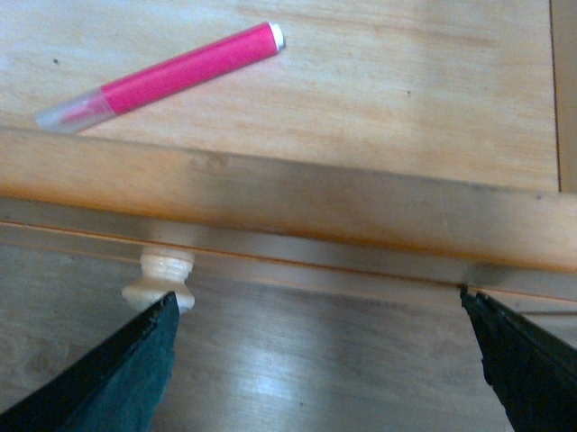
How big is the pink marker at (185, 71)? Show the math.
Real span: about 13.0 cm
Opposite edges: (41, 127), (281, 34)
Span in pixels = sqrt((281 - 41)^2 + (127 - 34)^2) = 257 px
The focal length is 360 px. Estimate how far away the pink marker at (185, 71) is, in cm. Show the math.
Depth = focal length * real span / span in pixels = 360 * 13.0 / 257 = 18.2 cm
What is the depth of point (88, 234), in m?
0.11
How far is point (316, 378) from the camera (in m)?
0.41
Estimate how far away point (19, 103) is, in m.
0.18
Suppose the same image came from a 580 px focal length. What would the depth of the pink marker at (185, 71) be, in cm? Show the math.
Depth = focal length * real span / span in pixels = 580 * 13.0 / 257 = 29.3 cm
